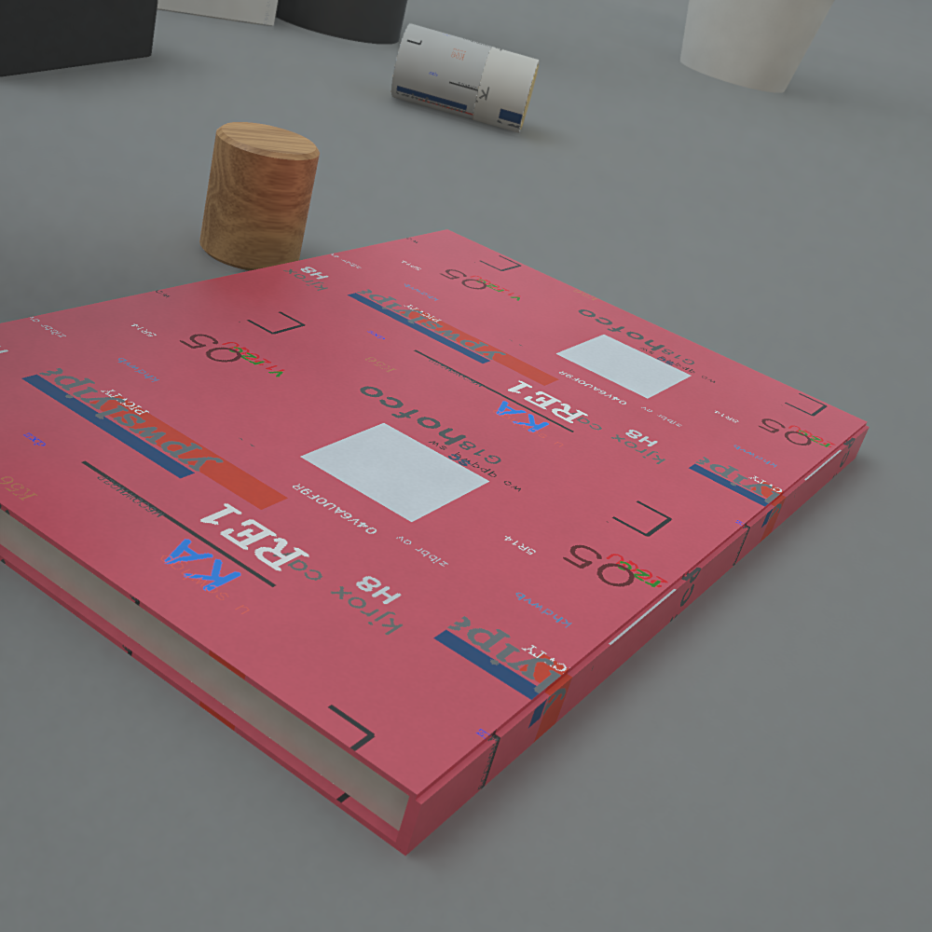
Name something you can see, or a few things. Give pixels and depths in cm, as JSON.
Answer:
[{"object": "cylinder", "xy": [257, 196], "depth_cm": 32.7}, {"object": "book", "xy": [390, 500], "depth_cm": 22.7}]

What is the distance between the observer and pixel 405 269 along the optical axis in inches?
13.31

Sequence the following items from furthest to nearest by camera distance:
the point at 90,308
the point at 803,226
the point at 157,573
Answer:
the point at 803,226
the point at 90,308
the point at 157,573

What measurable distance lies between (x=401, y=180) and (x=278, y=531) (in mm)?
270

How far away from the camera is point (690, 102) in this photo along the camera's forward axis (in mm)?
758

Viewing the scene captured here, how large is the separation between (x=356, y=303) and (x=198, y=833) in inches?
6.74

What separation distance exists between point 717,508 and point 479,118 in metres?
0.349

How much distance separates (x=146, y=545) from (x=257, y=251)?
15.5 centimetres

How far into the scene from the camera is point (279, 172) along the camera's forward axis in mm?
325

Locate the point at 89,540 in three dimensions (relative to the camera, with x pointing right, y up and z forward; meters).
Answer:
(-0.059, -0.012, 0.194)

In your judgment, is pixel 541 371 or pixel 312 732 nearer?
pixel 312 732

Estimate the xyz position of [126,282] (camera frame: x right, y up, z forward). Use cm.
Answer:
(-8.5, 4.6, 31.1)

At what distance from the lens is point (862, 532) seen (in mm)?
289

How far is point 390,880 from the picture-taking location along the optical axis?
163 mm

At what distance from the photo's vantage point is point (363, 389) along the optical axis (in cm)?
26.6

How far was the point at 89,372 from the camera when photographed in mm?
242

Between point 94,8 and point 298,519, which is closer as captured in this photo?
point 298,519

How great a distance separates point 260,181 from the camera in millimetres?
325
